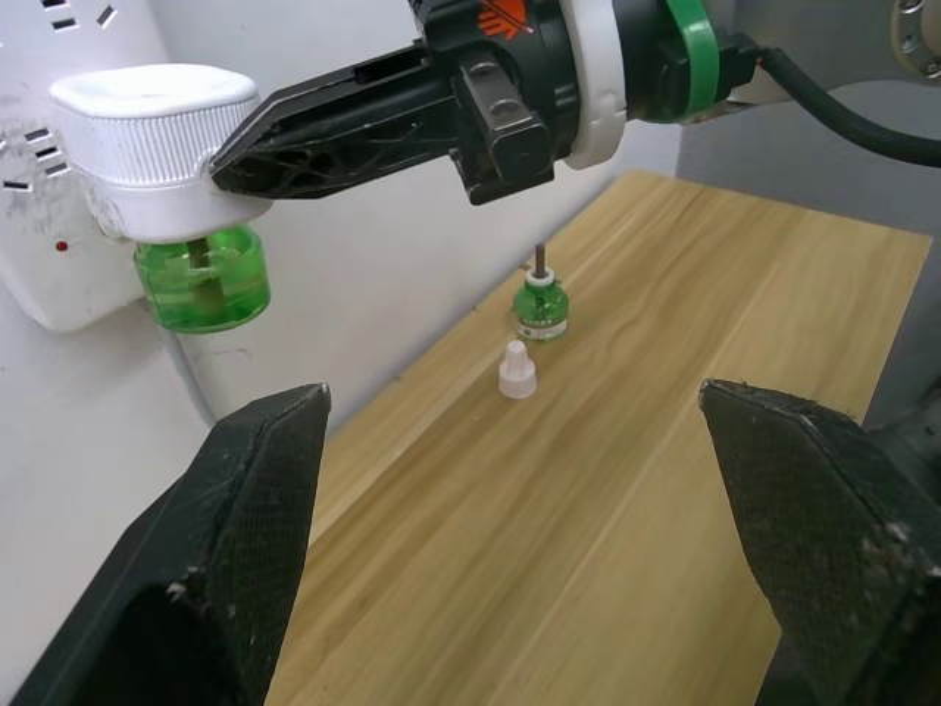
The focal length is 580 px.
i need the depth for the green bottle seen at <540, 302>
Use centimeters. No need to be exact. Its depth is about 47 cm.
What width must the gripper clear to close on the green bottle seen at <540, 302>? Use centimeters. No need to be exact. I'd put it at 4 cm.
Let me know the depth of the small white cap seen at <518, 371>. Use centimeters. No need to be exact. Looks like 44 cm.
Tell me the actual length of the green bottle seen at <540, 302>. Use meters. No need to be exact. Around 0.08 m, longest side.
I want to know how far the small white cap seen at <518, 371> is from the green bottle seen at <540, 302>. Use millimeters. They're about 69 mm apart.
